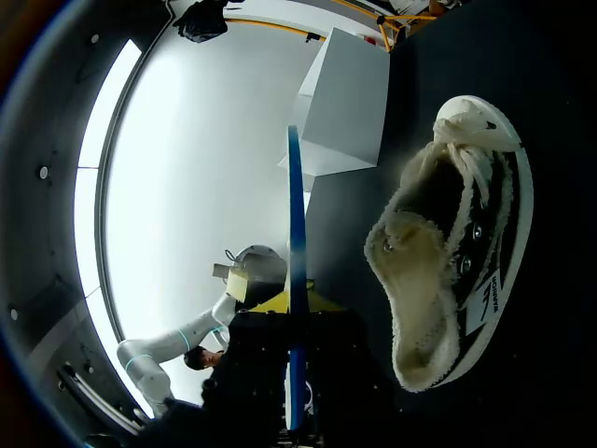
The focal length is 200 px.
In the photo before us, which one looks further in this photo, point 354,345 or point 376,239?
point 376,239

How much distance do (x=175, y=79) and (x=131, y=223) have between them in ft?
4.39

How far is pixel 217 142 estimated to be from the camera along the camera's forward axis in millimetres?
1350

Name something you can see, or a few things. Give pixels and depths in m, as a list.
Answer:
- insole [296,216]: 0.109 m
- laced shoe [448,253]: 0.069 m
- shoebox [351,104]: 0.286 m

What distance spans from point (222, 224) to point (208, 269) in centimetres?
41.8

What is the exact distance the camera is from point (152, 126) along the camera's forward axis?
3.883 ft

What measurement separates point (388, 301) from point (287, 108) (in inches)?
61.91

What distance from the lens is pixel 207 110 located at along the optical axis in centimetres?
127.2

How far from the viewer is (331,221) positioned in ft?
1.54

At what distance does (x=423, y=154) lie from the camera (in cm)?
11.1

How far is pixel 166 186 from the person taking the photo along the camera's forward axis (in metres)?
1.32

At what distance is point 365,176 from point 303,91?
17.42 inches

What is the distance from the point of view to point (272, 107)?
137.4 centimetres

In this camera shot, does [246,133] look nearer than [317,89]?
No

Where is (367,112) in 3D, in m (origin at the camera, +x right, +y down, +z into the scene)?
(0.121, -0.195, 0.295)

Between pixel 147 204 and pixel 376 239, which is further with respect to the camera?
pixel 147 204

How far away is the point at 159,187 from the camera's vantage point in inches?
51.27

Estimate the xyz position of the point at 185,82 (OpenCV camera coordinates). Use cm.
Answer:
(-98.7, -120.6, 115.8)
